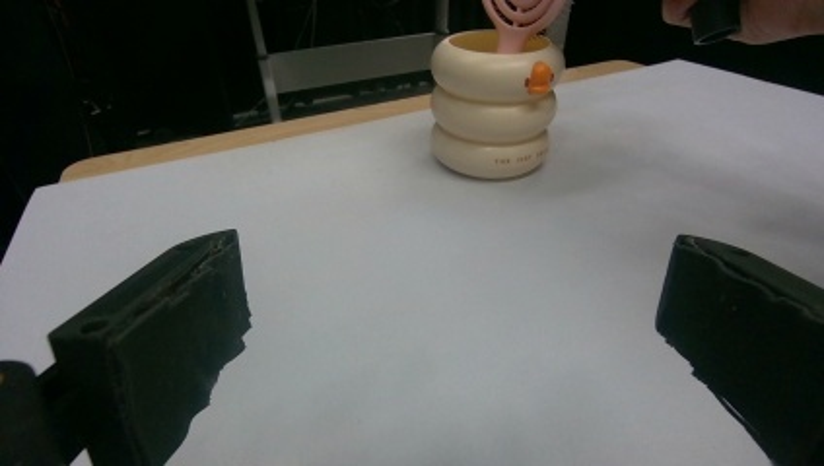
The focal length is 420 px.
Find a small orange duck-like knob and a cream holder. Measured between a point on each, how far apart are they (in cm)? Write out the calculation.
Small orange duck-like knob: pixel (541, 76), depth ~ 29.8 cm
Cream holder: pixel (492, 96), depth ~ 30.7 cm
Difference in the image plane ~ 3.4 cm
Depth difference = 30.7 - 29.8 = 0.9 cm
Total distance = sqrt(difference in the image plane**2 + depth difference**2) = sqrt(3.4**2 + 0.9**2) = 3.5 cm
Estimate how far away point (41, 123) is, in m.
1.159
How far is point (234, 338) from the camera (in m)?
0.082
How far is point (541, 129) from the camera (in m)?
0.334
